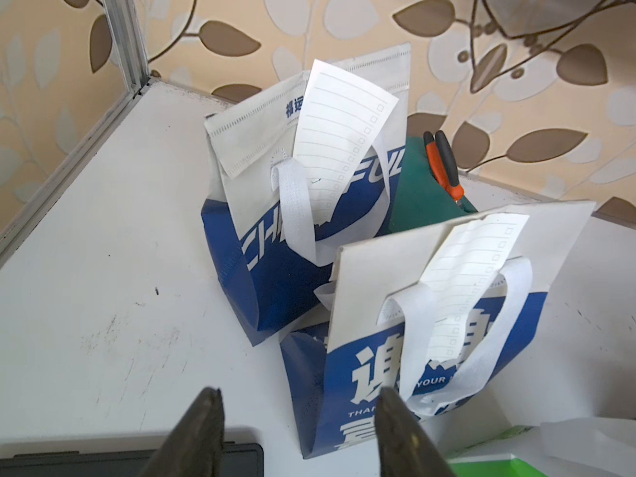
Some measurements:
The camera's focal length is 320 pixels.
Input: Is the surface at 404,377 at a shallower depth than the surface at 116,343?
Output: Yes.
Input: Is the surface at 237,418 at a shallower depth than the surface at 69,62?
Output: Yes.
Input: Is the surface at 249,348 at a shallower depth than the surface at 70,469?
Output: No.
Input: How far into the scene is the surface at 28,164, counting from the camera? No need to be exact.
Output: Approx. 16 in.
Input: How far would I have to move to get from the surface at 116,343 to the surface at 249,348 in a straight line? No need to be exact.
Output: Approx. 6 in.
